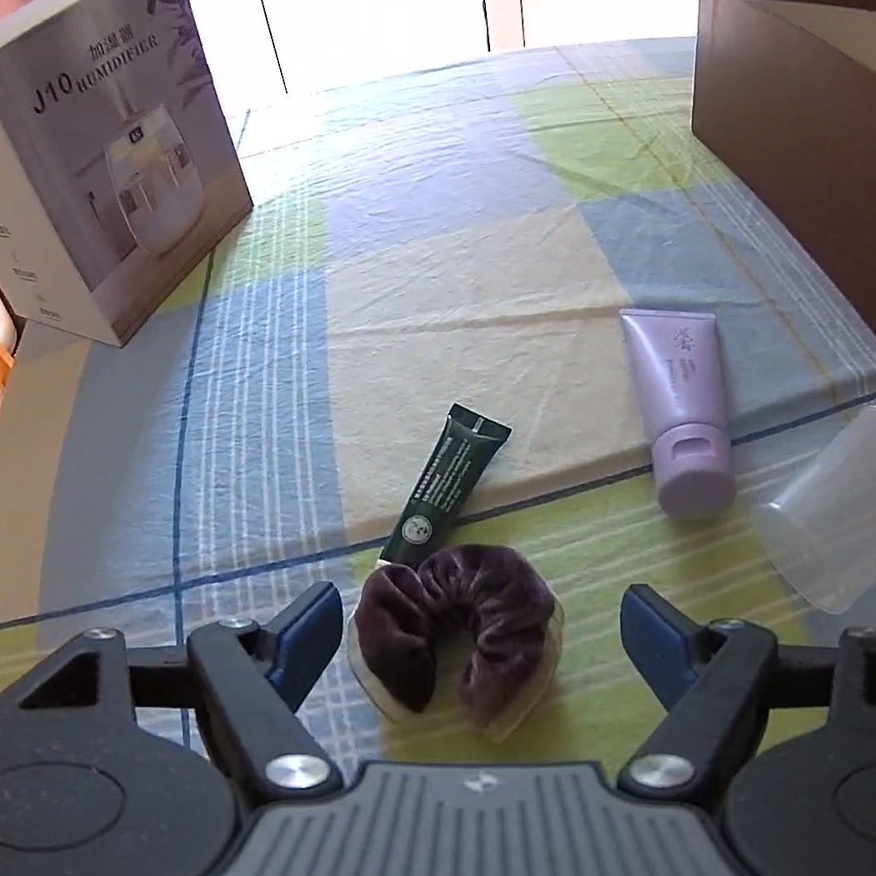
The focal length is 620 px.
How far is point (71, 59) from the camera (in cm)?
20.0
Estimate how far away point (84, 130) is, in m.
0.226
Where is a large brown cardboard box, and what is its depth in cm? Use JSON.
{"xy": [847, 109], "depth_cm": 22.6}
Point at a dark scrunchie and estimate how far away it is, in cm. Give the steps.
Pixel: (481, 591)
Endpoints: (359, 602), (544, 652)
Span in the image = √((544 − 359)² + (652 − 602)²) = 192 px
Physical span ≈ 5.5 cm
Depth = focal length × physical span ÷ span in the image = 620 × 5.5 ÷ 192 = 17.8 cm
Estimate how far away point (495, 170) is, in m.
0.368
